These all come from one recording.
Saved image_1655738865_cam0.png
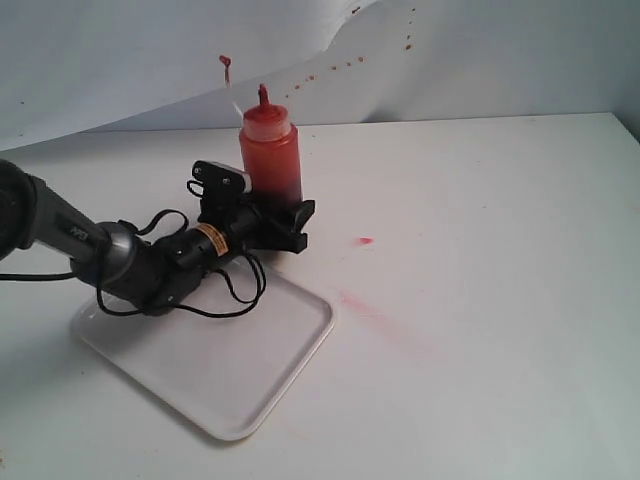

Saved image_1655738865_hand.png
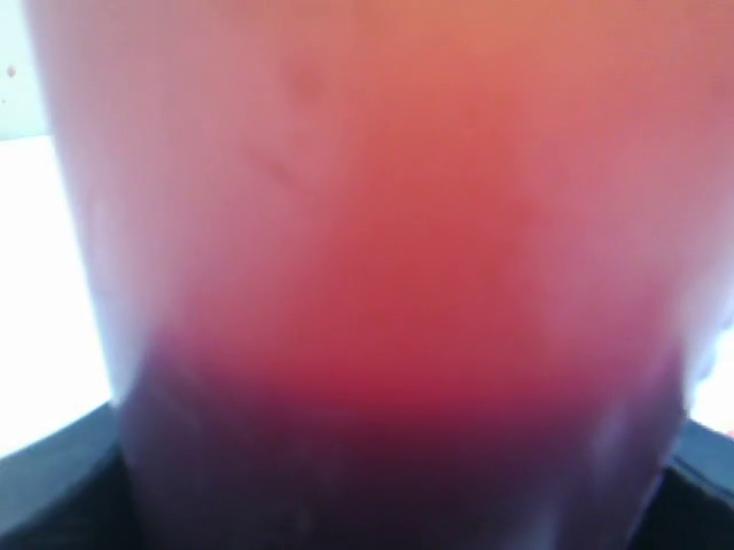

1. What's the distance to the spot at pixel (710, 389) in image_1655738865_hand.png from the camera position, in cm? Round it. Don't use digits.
Eighteen centimetres.
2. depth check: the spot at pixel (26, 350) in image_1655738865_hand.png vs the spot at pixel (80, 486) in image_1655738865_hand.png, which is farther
The spot at pixel (26, 350) in image_1655738865_hand.png.
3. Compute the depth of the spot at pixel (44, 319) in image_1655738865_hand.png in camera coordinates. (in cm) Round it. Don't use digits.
Eighteen centimetres.
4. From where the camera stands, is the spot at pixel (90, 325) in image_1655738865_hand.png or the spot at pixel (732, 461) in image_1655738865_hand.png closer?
The spot at pixel (732, 461) in image_1655738865_hand.png.
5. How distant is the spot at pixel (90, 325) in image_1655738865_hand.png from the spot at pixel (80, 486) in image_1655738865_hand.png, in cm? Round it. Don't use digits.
Twelve centimetres.
